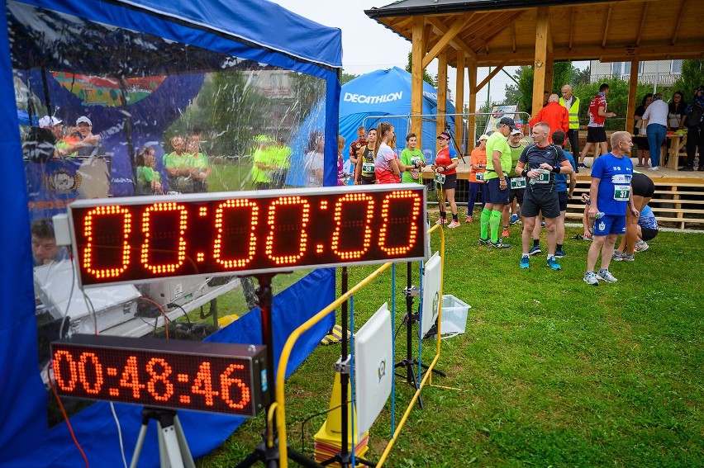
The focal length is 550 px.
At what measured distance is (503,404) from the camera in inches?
175

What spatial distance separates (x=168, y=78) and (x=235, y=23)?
72 cm

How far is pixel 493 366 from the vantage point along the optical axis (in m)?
5.14

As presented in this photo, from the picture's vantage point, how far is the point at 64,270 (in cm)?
274

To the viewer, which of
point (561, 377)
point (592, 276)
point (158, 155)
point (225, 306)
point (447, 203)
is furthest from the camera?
point (447, 203)

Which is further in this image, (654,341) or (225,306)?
(654,341)

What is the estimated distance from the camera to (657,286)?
24.5 feet

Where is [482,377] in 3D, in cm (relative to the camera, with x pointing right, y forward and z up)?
(118, 494, -130)

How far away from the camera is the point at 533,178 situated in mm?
7945

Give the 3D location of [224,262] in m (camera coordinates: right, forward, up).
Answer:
(-0.55, 2.37, -0.13)

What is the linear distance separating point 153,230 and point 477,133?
669 inches

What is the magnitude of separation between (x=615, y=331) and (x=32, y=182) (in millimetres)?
5680

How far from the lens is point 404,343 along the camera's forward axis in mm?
5602

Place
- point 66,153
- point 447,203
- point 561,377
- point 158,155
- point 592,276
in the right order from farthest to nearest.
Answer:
1. point 447,203
2. point 592,276
3. point 561,377
4. point 158,155
5. point 66,153

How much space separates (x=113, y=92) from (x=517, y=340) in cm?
451

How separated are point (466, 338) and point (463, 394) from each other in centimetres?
125

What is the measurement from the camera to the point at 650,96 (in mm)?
15789

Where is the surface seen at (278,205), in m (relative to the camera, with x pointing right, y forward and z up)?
(-0.32, 2.40, 0.13)

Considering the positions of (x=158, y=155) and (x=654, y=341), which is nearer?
(x=158, y=155)

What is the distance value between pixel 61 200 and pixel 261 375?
1.41 meters

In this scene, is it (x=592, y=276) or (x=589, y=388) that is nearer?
(x=589, y=388)

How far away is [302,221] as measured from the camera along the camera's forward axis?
96.7 inches

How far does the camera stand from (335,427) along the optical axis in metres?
3.51
